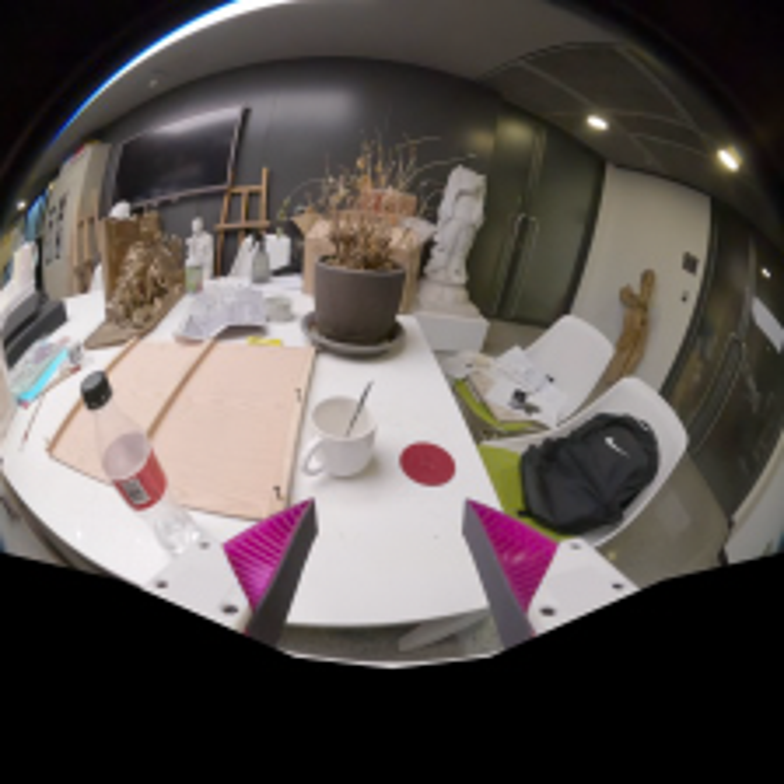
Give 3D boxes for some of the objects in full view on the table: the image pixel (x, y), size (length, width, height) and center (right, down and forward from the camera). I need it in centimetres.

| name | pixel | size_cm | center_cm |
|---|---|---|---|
| white mug | [344, 446] | [10.8, 9.7, 8.8] | [-7.6, 6.9, 42.9] |

